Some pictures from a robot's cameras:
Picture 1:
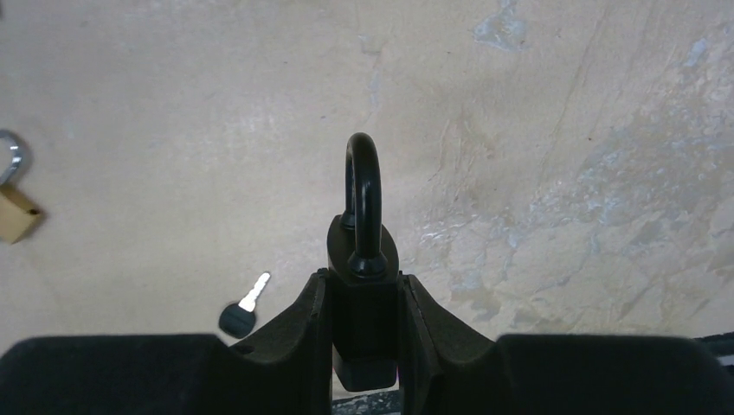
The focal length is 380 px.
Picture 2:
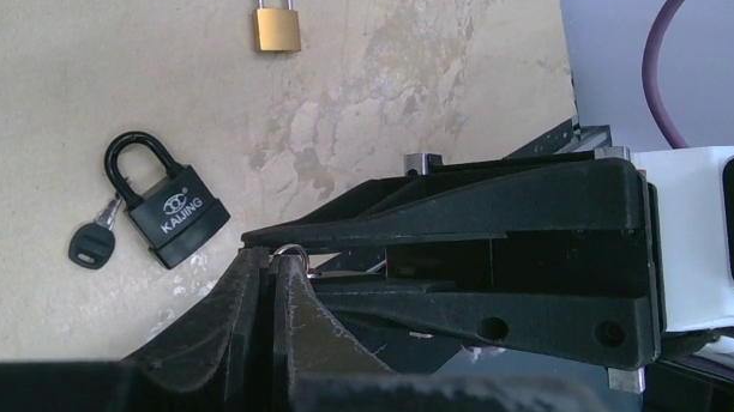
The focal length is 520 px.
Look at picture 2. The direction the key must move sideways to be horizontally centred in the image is right.
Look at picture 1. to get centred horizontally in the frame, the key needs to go right.
